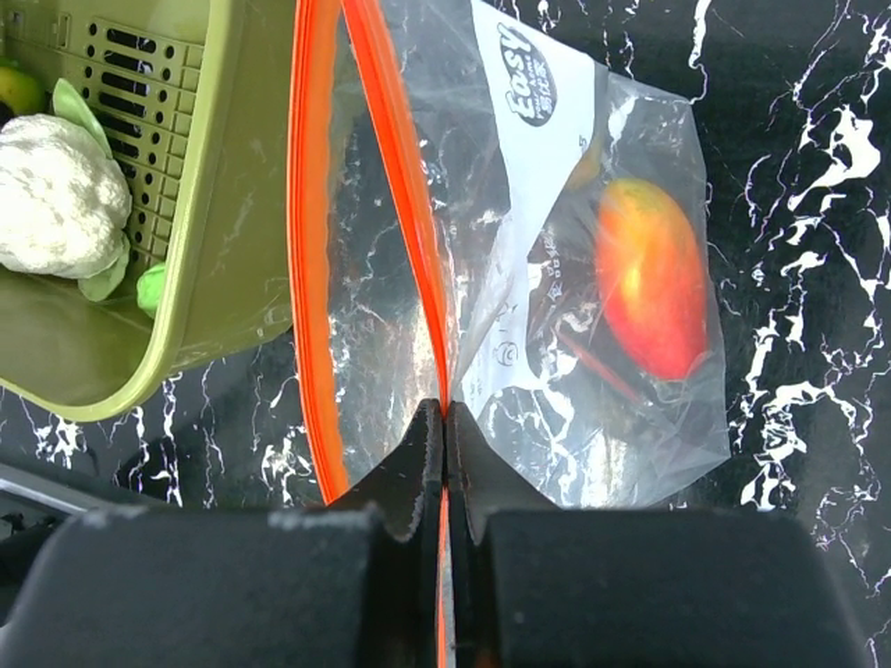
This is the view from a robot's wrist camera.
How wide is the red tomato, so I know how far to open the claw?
63 millimeters.
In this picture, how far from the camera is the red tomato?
324 millimeters.
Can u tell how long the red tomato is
118 millimeters.
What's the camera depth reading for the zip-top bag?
356 millimeters.
